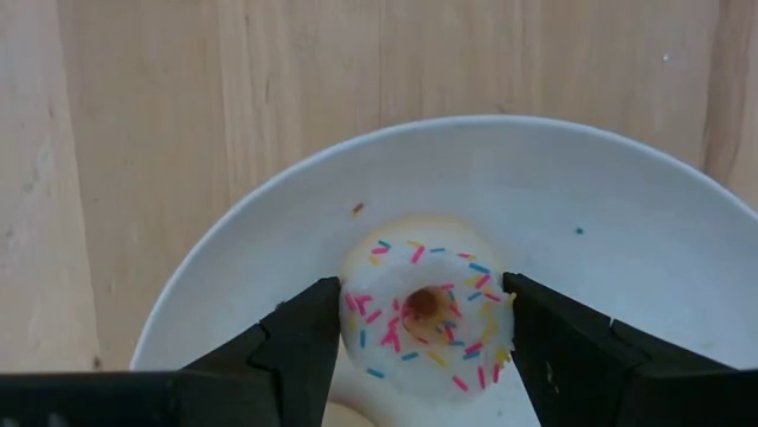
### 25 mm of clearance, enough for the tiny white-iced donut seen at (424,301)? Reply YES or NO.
NO.

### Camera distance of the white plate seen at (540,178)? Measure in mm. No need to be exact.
It's roughly 103 mm from the lens.

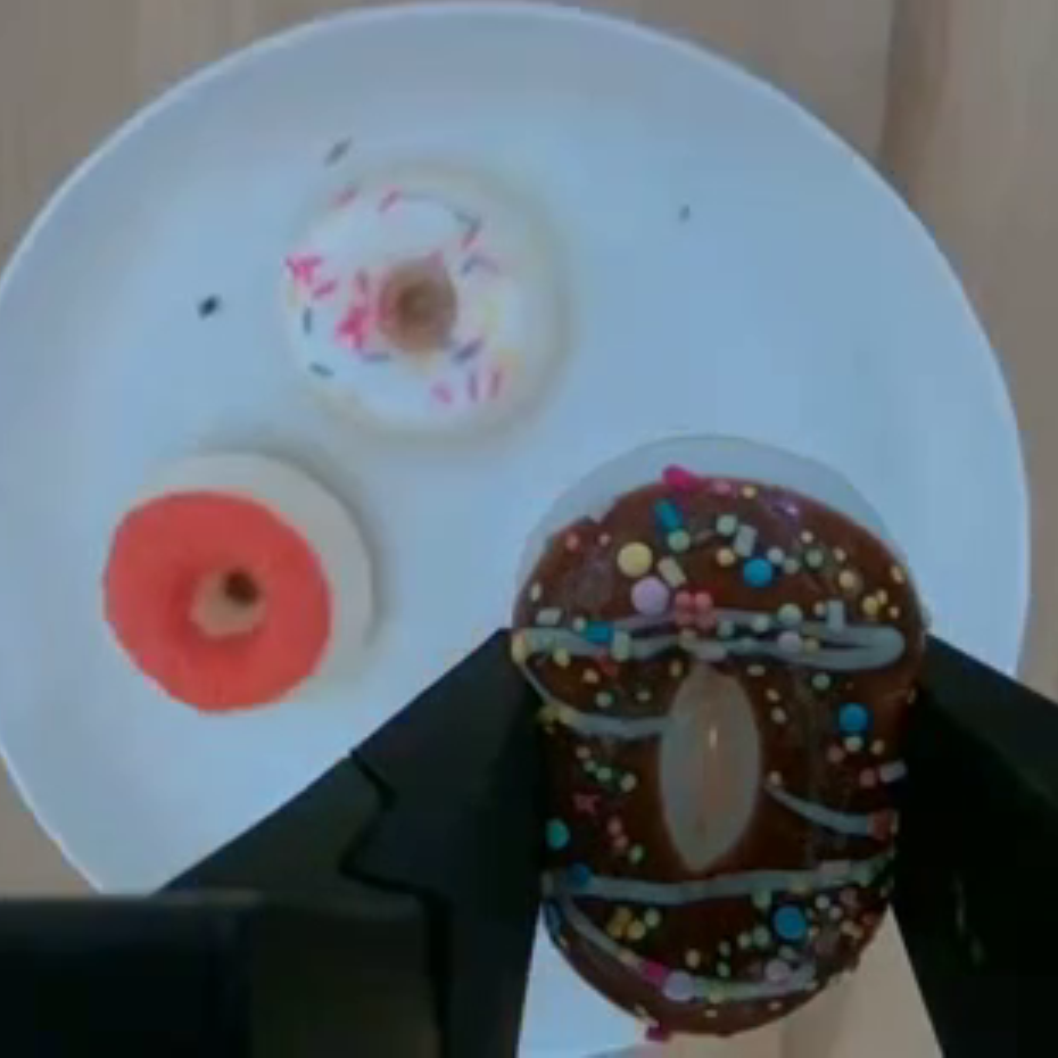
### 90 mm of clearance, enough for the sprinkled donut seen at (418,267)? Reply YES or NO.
YES.

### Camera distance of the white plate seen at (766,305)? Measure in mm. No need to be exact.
It's roughly 203 mm from the lens.

